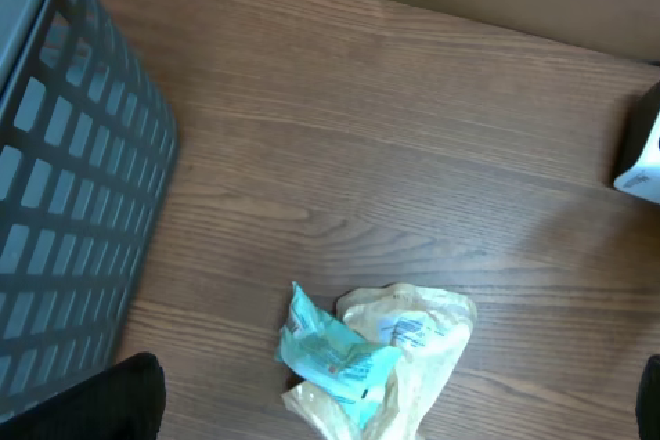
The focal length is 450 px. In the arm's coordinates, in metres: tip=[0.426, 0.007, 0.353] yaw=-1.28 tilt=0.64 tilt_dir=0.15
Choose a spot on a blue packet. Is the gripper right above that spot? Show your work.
Blue packet: pixel (347, 364)
Spot straight below the gripper: (356, 319)
Error right in the image: about -0.006 m
Error up in the image: about -0.036 m
Image right, in the arm's axes = (cos(yaw), sin(yaw)) = (cos(-1.28), sin(-1.28)) = (0.287, -0.958)
Image up, in the arm's axes = (-sin(yaw), cos(yaw)) = (0.958, 0.287)
Move = error right * image right + error up * image up = -0.006 * (0.287, -0.958) + (-0.036) * (0.958, 0.287) = (-0.036, -0.005) m
New position = tip + move = (0.426, 0.007) + (-0.036, -0.005) = (0.390, 0.002) m
Length of the move = sqrt((-0.036)^2 + (-0.005)^2) = 0.036 m
Lined up (within 0.02 m)? 0.036 >= 0.02, so no
